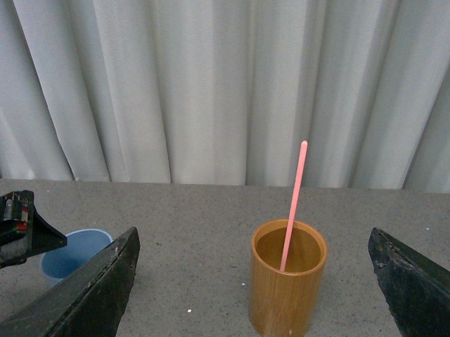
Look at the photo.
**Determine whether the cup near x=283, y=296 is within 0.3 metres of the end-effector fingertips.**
Yep.

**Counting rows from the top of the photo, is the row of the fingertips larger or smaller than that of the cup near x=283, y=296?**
Smaller.

